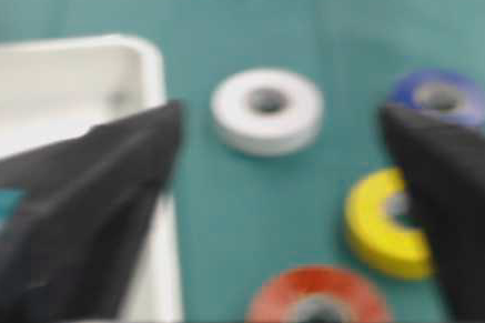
Query: Along the viewing direction, how far away is the yellow tape at (392, 246)?
Result: Approx. 0.421 meters.
Query: Please give distance of the yellow tape at (392, 246) from the white roll at (269, 110).
Result: Approx. 0.157 meters.
Query: What's the white roll at (269, 110)'s width?
Result: Approx. 0.079 meters.
Query: Please tell me the depth of the white roll at (269, 110) as seen from the camera.
Result: Approx. 0.536 meters.
